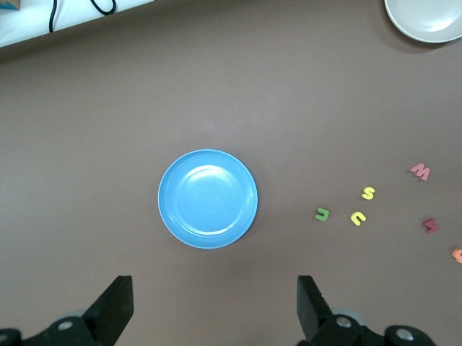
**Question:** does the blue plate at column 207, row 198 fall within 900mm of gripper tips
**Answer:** yep

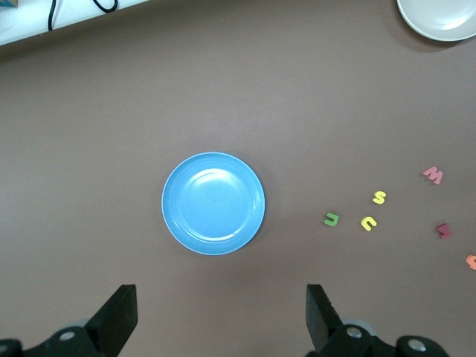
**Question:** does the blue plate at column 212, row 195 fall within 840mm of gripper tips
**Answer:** yep

